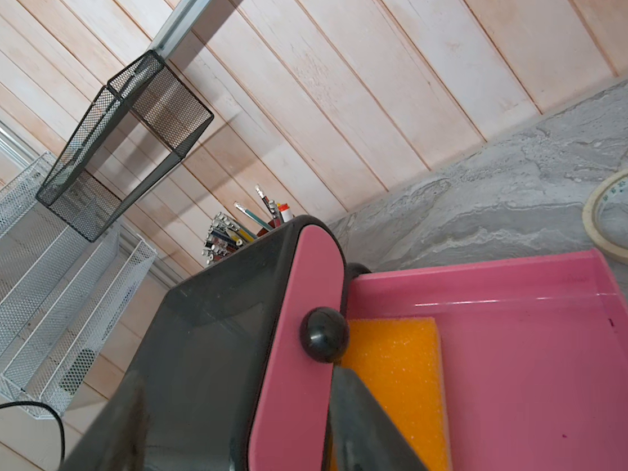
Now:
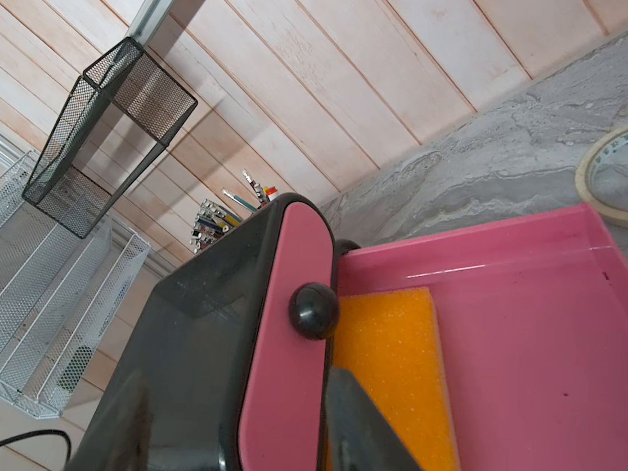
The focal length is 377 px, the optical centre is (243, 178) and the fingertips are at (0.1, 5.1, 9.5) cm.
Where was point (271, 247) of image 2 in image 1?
[285, 269]
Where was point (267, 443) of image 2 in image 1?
[275, 460]
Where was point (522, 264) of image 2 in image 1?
[529, 303]
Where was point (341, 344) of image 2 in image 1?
[346, 368]
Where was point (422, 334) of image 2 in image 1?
[425, 364]
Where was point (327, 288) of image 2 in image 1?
[337, 313]
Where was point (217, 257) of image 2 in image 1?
[229, 272]
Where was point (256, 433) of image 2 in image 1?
[265, 450]
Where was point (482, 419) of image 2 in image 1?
[482, 449]
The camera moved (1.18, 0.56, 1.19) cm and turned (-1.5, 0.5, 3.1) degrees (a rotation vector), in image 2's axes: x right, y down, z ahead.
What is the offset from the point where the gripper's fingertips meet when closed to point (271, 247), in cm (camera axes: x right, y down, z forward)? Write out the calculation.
Match in image 1: (285, 269)
Lens distortion: small
With the camera's turn undone = (285, 269) rotated by (1.5, -0.5, -3.1) degrees = (286, 256)
Disparity in x = 286 - 271 = 15 px
Pixels from centre = 286 - 243 = 43 px
Depth = (focal length · move right - pixels from centre · move ahead) / disparity = (377 · 1.18 - 43 · 1.19) / 15 = (444.86 - 51.17) / 15 = 393.69 / 15 = 26.2 cm
Right of the camera ≈ 2.0 cm
Down from the camera ≈ 4.5 cm
From the fingertips = (right, down, depth) - fingertips = (2.0, 4.5, 26.2) - (0.1, 5.1, 9.5) = (1.9, -0.6, 16.7) cm
Between the fingers? no
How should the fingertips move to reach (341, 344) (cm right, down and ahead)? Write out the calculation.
Match in image 1: (346, 368)
Lens distortion: small, but non-square pixels can throw off triangulation
Depth ≈ 26.9 cm
Right of the camera ≈ 7.1 cm
Down from the camera ≈ 11.1 cm
From the fingertips = (right, down, depth) - fingertips = (7.1, 11.1, 26.9) - (0.1, 5.1, 9.5) = (7.0, 6.0, 17.4) cm
Between the fingers? no
